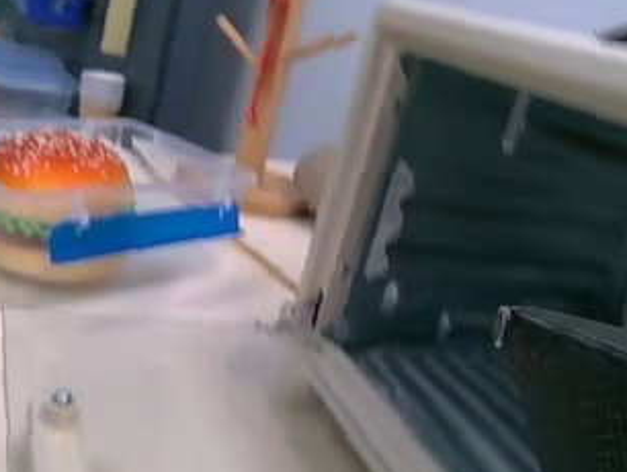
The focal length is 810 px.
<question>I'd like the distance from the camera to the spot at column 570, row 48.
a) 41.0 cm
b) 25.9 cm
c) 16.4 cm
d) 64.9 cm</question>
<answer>b</answer>
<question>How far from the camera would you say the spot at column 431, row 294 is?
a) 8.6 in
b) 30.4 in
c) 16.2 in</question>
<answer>c</answer>
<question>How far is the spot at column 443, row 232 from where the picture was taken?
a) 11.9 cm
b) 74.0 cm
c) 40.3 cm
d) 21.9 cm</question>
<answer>c</answer>
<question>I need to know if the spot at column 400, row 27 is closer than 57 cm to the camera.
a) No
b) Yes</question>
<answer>b</answer>
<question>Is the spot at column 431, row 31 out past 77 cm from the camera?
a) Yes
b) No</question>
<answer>b</answer>
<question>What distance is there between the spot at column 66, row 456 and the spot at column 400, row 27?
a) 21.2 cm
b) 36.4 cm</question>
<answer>a</answer>
